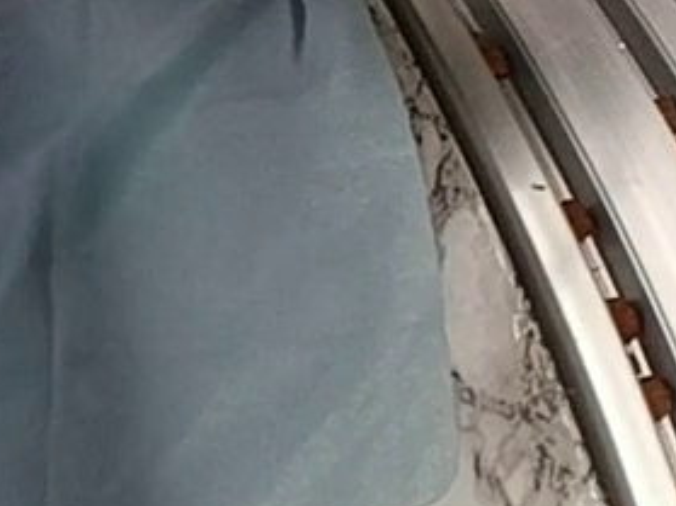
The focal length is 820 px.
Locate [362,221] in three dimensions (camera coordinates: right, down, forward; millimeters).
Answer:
(4, -6, 150)

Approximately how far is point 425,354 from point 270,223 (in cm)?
3.8

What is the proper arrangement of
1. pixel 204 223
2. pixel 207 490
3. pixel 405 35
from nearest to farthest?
pixel 207 490
pixel 204 223
pixel 405 35

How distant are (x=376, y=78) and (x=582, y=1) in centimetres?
5.2

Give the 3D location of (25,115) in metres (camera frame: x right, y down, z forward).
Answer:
(-0.068, -0.032, 0.169)

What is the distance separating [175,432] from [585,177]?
0.090m

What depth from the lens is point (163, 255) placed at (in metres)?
0.151

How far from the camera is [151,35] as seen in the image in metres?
0.174

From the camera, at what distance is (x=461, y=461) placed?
13.0 cm

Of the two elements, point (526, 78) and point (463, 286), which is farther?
point (526, 78)

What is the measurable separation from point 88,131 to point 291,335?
0.064 m

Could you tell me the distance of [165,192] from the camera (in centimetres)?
15.7

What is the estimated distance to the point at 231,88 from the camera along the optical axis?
16.5cm

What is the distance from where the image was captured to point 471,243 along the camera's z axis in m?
0.146

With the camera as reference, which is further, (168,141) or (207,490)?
(168,141)

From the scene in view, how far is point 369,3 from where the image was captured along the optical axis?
172 mm

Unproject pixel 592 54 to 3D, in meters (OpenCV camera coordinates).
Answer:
(0.054, -0.042, 0.166)

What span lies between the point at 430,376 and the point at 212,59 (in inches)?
3.18

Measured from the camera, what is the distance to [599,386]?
136 millimetres

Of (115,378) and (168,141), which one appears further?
(168,141)

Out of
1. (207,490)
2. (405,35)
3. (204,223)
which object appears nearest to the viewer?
(207,490)

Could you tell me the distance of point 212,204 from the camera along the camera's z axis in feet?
0.507
